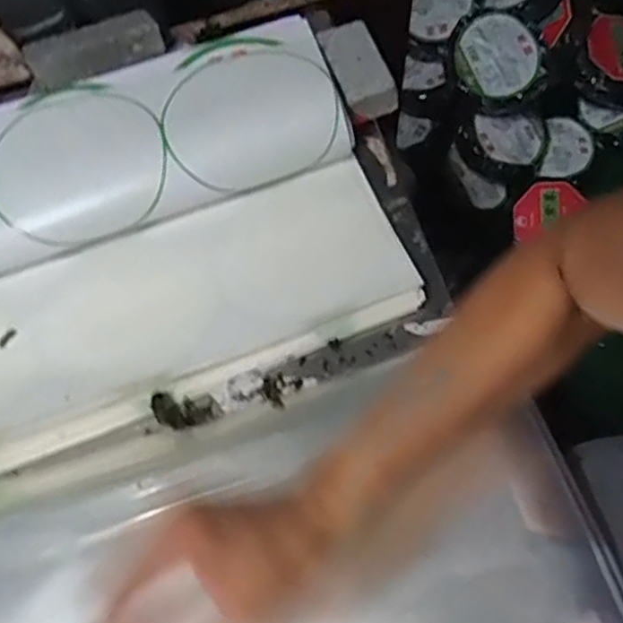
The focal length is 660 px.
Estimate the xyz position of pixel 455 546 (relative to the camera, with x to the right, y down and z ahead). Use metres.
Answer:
(0.129, 0.212, 0.559)

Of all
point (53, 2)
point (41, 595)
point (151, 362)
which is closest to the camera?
point (41, 595)

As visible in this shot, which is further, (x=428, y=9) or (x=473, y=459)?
(x=428, y=9)

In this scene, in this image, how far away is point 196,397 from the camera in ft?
1.905

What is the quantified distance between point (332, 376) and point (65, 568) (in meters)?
0.258

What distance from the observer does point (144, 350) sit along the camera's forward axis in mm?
611

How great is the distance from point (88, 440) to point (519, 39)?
106.9 cm

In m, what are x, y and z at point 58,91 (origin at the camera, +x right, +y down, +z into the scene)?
(-0.229, -0.198, 0.705)

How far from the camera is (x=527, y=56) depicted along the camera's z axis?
124.4 cm

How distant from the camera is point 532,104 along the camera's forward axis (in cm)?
137.7

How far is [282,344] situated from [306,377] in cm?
3.6

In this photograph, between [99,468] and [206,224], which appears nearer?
[99,468]

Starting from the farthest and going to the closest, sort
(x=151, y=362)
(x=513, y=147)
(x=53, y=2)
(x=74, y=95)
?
(x=513, y=147), (x=53, y=2), (x=74, y=95), (x=151, y=362)

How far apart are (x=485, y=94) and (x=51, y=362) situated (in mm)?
941

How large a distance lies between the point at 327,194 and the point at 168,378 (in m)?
0.217

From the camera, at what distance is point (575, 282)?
1.164 feet

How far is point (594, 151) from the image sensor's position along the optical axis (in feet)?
4.367

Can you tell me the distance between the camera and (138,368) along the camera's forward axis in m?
0.606

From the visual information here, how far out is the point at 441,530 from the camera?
56.4 cm

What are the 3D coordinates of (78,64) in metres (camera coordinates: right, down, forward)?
(-0.219, -0.233, 0.734)

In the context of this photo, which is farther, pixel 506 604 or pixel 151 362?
pixel 151 362

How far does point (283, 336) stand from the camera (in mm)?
589

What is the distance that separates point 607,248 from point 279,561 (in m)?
0.235
